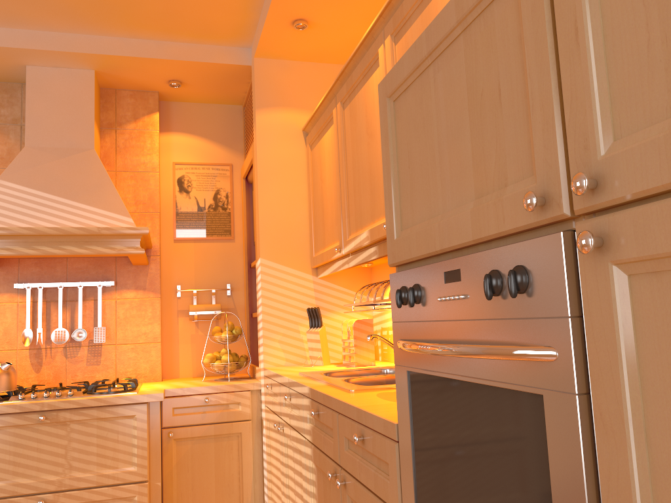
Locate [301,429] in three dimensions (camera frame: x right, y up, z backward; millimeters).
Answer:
(-121, -640, -2089)

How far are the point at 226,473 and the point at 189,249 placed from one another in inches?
53.5

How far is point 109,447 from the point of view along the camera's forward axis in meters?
2.65

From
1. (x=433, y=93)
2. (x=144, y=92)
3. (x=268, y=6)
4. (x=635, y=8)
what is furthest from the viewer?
(x=144, y=92)

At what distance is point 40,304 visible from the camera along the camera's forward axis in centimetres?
315

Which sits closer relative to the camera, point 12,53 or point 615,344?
point 615,344

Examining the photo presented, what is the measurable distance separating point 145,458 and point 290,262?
45.7 inches

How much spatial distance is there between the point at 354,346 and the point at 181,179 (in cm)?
166

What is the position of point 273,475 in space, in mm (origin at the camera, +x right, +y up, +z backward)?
(-292, -1055, -2740)

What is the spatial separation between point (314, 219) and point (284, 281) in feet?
1.18

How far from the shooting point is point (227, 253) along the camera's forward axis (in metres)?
3.65

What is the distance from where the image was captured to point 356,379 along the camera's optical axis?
2110mm

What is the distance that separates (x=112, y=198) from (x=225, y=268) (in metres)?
0.89

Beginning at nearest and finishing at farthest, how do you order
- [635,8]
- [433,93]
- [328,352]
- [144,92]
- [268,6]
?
[635,8], [433,93], [268,6], [328,352], [144,92]

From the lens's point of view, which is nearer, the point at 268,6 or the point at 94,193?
the point at 268,6

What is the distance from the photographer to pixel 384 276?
116 inches

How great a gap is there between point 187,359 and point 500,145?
9.86 feet

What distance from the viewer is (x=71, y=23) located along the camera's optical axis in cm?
289

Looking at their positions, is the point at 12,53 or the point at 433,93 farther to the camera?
the point at 12,53

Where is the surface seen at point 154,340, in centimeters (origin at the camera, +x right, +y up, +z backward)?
(-104, -51, -333)

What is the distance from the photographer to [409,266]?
118cm

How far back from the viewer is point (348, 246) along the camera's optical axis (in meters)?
2.41

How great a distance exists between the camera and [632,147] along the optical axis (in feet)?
1.92
